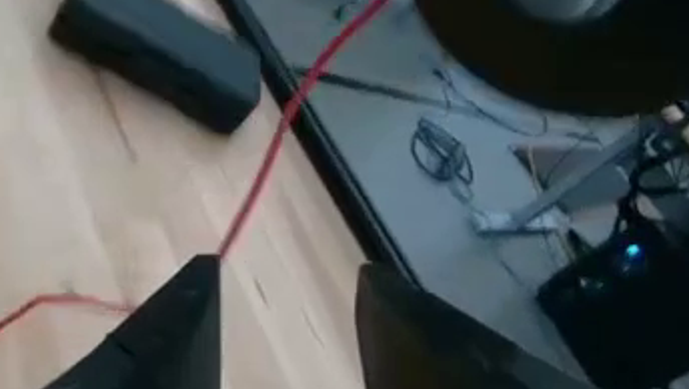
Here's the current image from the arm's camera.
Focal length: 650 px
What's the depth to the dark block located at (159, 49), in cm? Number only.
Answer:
43.5
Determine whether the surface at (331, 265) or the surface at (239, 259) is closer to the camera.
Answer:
surface at (239, 259)
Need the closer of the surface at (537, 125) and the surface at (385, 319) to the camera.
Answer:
surface at (385, 319)
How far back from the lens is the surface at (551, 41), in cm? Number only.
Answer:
13.6
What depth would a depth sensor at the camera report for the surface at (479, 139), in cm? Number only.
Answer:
318.1
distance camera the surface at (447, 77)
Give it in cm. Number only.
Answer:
347.1
